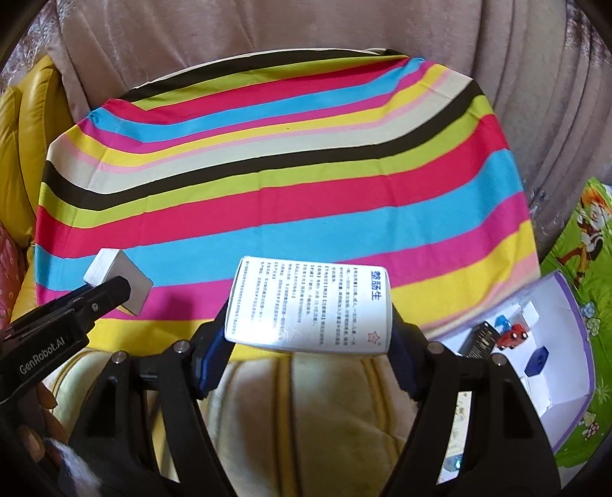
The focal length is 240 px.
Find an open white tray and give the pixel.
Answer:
[555,382]

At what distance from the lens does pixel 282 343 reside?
0.08 meters

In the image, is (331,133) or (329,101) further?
(329,101)

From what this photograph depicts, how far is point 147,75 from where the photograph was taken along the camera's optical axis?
1.293ft

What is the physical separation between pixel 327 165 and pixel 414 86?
298mm

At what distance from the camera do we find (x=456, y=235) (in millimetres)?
245

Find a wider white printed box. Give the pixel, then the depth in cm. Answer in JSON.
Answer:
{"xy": [310, 306], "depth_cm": 9.0}

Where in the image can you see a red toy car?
(513,337)

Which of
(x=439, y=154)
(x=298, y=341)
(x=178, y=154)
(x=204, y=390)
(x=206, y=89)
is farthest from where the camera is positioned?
(x=206, y=89)

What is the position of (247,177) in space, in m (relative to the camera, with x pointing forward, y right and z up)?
(0.331, -0.092, 0.089)

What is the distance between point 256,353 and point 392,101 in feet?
1.66

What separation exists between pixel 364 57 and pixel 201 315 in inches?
24.45

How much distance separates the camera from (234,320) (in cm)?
8.7

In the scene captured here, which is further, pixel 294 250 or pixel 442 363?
pixel 294 250

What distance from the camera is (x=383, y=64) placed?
453 mm

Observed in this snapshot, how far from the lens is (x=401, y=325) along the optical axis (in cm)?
8.7

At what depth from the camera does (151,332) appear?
0.626 feet

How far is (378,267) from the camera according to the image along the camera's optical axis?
9.7cm

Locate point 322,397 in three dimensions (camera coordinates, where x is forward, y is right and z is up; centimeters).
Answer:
(12.4, 0.8, -10.0)

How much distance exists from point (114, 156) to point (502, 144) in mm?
734
